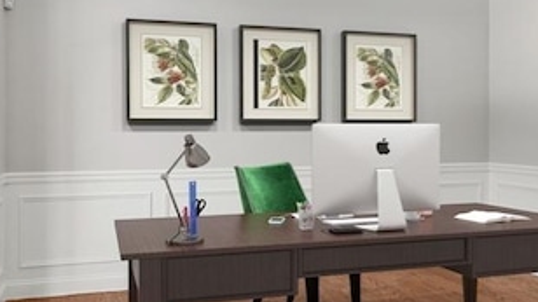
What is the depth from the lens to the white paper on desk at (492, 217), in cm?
274.4
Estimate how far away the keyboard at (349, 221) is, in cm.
261.7
